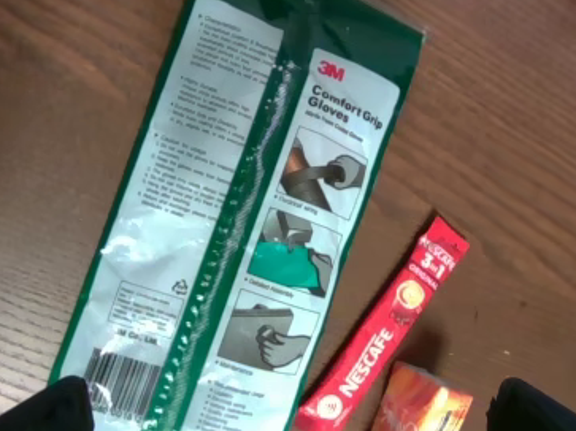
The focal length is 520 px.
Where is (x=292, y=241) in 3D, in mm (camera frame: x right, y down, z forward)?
(3, 15, 286)

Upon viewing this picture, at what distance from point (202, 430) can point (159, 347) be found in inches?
2.03

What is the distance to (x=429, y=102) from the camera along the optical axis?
1.080 ft

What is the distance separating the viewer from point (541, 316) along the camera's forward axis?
0.361 m

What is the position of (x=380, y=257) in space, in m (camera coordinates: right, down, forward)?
(0.058, 0.026, 0.323)

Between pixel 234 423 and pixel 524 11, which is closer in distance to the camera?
pixel 234 423

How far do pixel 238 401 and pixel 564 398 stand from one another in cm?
24.6

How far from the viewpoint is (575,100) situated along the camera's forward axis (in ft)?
1.188

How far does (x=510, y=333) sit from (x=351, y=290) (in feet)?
0.409

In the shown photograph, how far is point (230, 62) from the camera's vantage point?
11.00 inches

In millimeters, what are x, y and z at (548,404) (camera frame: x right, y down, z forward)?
(41, 30, 80)

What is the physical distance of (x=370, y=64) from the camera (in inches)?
11.97

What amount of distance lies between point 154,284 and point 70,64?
12.3 centimetres

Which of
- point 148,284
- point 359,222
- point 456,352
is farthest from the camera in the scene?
point 456,352

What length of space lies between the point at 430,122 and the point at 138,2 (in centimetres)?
18.7

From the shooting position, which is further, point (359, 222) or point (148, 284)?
point (359, 222)

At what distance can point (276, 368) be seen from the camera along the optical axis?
0.941 ft

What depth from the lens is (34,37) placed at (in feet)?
0.862

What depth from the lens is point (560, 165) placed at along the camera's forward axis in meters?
0.361

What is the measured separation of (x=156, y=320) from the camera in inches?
10.69

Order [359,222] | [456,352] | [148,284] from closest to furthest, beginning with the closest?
[148,284]
[359,222]
[456,352]

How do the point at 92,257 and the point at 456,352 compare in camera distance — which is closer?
the point at 92,257

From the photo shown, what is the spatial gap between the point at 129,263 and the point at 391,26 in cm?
20.7
